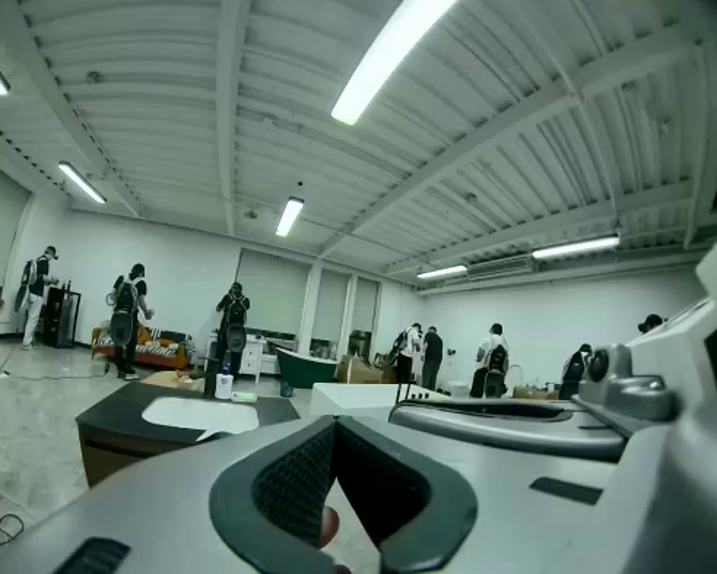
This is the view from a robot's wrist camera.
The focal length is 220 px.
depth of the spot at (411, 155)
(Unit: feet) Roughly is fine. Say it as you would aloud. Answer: Seven feet.
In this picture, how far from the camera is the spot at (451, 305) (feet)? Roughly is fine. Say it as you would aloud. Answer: Seventeen feet.
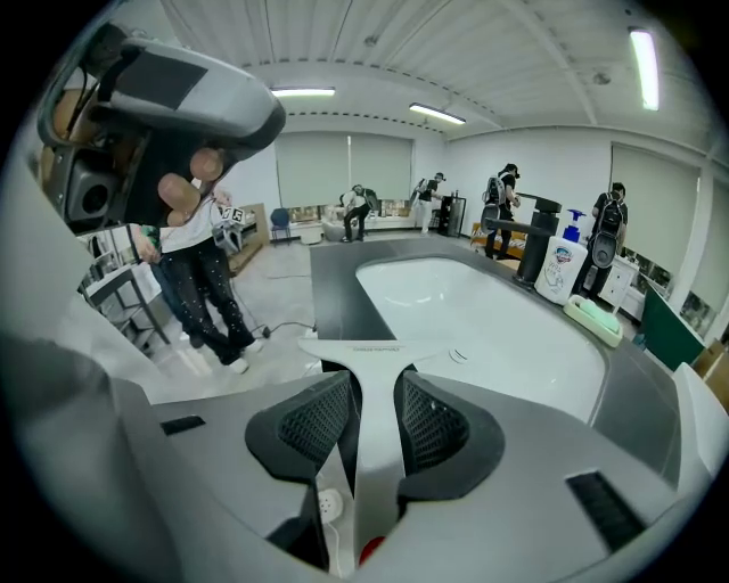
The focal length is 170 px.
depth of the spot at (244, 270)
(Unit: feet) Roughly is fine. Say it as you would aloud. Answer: Eight feet.
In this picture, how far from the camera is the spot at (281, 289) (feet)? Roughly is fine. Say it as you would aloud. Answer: Six feet.
